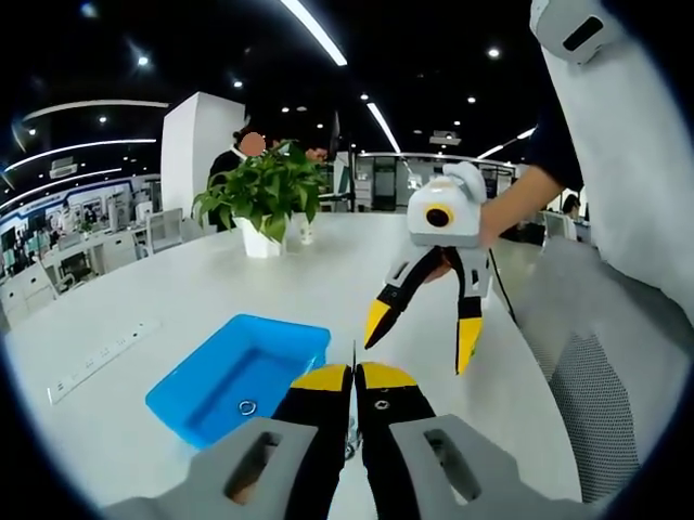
For pixel (518, 145) versus pixel (382, 355), closer to the camera is pixel (382, 355).
For pixel (515, 413) versus pixel (411, 164), closer to the camera is pixel (515, 413).
For pixel (356, 452) versus pixel (396, 199), closer to the camera is pixel (356, 452).
The range from the camera to pixel (187, 408) is 5.6 inches.
